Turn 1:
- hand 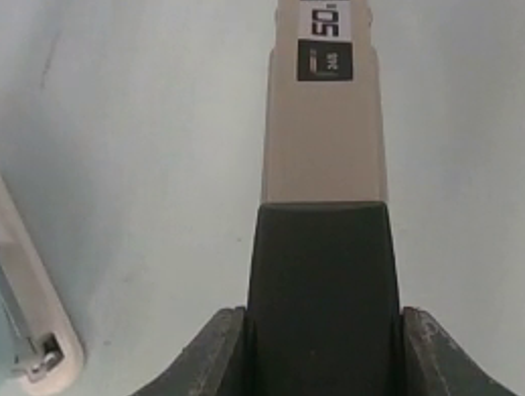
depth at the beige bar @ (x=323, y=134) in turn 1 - 17.2 centimeters.
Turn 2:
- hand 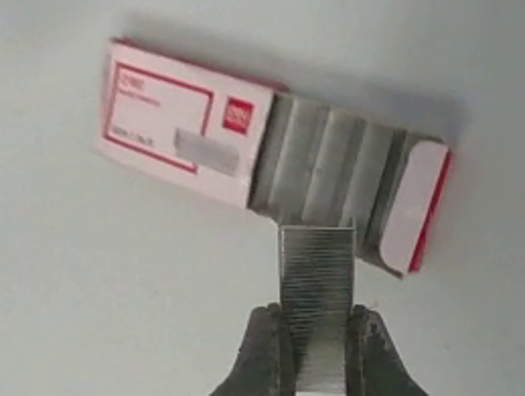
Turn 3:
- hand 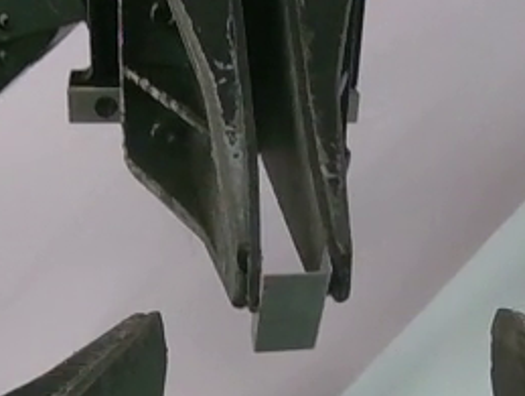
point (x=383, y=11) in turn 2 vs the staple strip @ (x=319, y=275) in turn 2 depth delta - 9.7 centimeters.
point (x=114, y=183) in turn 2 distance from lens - 29.1 centimeters.
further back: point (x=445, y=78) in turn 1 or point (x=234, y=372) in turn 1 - Point (x=445, y=78) in turn 1.
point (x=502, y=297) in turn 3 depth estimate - 67.7 centimeters.
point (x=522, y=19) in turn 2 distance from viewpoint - 21.0 centimeters.
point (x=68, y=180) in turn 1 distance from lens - 34.1 centimeters.
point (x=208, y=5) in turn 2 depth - 26.6 centimeters.
